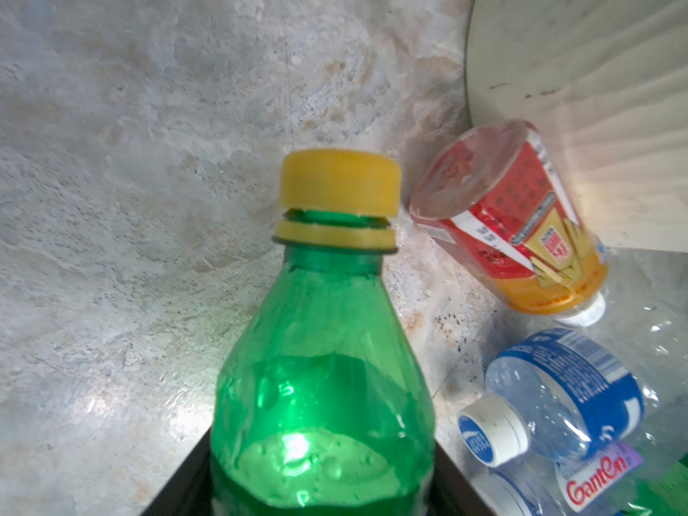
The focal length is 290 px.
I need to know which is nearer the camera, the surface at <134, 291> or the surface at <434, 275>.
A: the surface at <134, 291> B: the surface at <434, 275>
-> A
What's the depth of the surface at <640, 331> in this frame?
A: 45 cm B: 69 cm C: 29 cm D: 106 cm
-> C
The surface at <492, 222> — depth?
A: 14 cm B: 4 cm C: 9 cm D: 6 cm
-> A
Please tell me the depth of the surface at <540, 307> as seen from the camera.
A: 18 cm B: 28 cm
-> A
